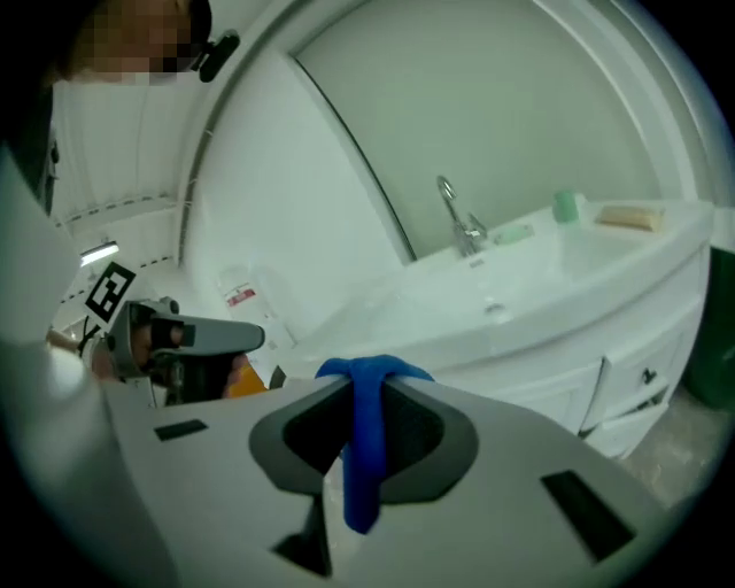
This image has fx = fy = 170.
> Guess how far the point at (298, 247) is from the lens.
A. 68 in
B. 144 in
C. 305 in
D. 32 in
D
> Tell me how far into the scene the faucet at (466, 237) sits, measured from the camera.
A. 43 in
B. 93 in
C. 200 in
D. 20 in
D
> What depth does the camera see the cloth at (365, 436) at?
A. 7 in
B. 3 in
B
